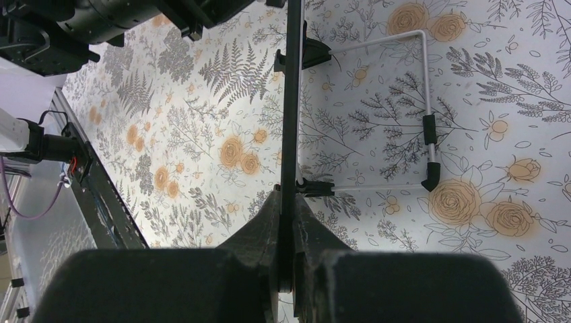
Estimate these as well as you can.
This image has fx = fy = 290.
**Question:** Can the camera see the flowered tablecloth right now? Write 1 for yes and 0 for no.
**Answer:** 1

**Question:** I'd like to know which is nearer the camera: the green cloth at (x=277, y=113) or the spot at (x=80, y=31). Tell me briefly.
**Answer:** I can't spot any green cloth.

**Question:** Give me the difference in range between the spot at (x=186, y=97) and the spot at (x=512, y=99), the first being farther. Report lengths in inches. Use a full sentence.
**Answer:** The extra depth of the spot at (x=186, y=97) over the spot at (x=512, y=99) is 10 inches.

